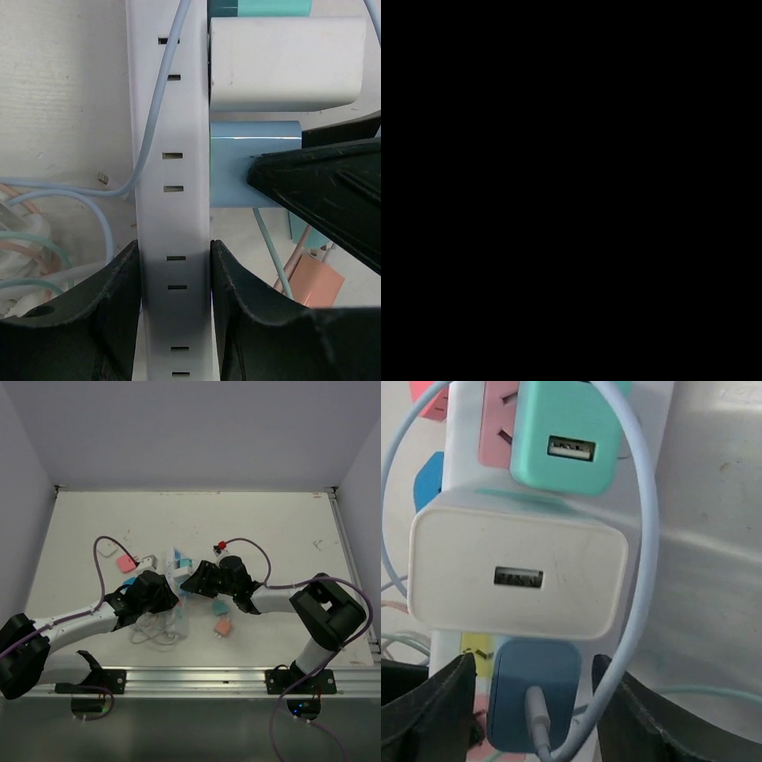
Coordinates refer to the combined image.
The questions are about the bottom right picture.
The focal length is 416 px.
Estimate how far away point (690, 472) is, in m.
0.157
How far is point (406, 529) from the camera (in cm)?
36.8
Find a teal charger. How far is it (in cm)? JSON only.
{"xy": [570, 429], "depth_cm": 11.1}
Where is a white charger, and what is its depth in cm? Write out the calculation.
Location: (519, 577)
Opposite edges: (410, 555), (623, 572)
Size in the image = √((623 − 410)² + (572 − 555)²) = 214 px
Physical size ≈ 5.6 cm
Depth = focal length × physical size ÷ size in the image = 416 × 5.6 ÷ 214 = 10.9 cm
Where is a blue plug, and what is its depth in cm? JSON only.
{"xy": [534, 664], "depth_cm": 12.8}
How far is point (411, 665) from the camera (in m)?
0.205
